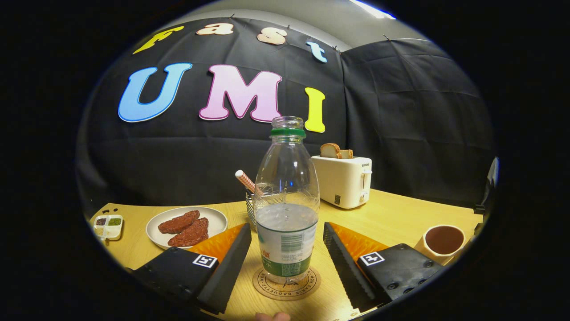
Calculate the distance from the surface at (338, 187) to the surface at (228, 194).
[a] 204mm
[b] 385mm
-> [b]
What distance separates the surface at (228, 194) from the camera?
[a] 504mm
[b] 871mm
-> [a]
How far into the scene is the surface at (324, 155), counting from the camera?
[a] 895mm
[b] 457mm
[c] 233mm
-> [b]
